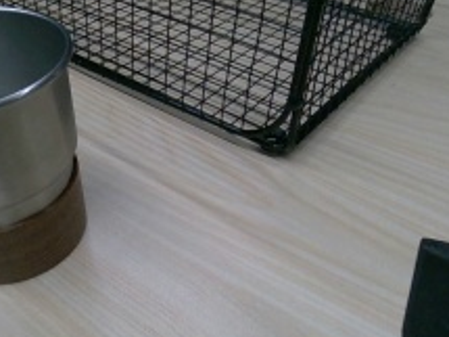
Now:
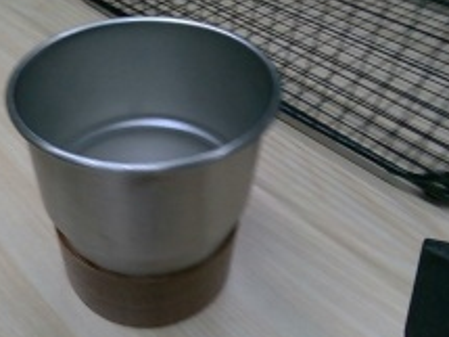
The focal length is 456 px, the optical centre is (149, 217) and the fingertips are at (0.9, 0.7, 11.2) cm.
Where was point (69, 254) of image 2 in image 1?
out of view
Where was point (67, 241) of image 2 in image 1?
out of view
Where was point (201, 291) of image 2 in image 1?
[50, 242]
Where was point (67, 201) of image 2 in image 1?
out of view
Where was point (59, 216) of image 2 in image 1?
out of view
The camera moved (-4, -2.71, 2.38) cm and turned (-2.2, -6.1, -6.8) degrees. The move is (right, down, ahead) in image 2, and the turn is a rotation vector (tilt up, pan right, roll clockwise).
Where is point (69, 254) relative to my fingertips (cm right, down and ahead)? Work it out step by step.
Match in image 1: out of view, so can't triangulate
Estimated depth ≈ 15.7 cm
Right of the camera = (x - centre x) * depth / focal length = (69 - 149) * 15.7 / 456 = -2.8 cm
Down from the camera = (y - centre y) * depth / focal length = (254 - 217) * 15.7 / 456 = 1.3 cm
From the fingertips = (right, down, depth) - fingertips = (-2.8, 1.3, 15.7) - (0.9, 0.7, 11.2) = (-3.7, 0.6, 4.5) cm
Would closing now pinch that exact spot? no
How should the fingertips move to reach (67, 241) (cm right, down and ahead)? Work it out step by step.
Match in image 1: out of view, so can't triangulate
Estimated depth ≈ 15.5 cm
Right of the camera = (x - centre x) * depth / focal length = (67 - 149) * 15.5 / 456 = -2.8 cm
Down from the camera = (y - centre y) * depth / focal length = (241 - 217) * 15.5 / 456 = 0.8 cm
From the fingertips = (right, down, depth) - fingertips = (-2.8, 0.8, 15.5) - (0.9, 0.7, 11.2) = (-3.7, 0.1, 4.3) cm
Would closing now pinch that exact spot? no
